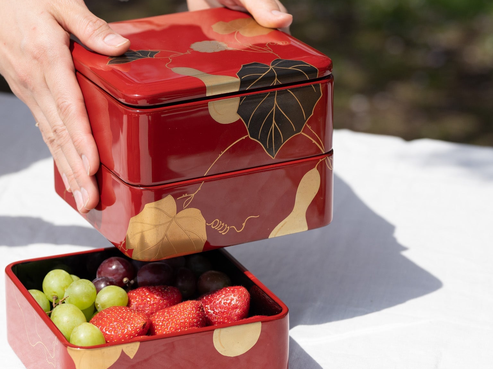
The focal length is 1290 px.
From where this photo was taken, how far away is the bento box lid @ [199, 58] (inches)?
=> about 33.7 in
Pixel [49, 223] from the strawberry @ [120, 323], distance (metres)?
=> about 0.285 m
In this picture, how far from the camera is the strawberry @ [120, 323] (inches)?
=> about 32.4 in
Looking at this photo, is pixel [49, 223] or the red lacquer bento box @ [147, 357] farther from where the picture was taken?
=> pixel [49, 223]
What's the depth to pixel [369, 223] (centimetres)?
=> about 110.1 cm
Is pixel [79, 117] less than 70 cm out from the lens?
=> nope
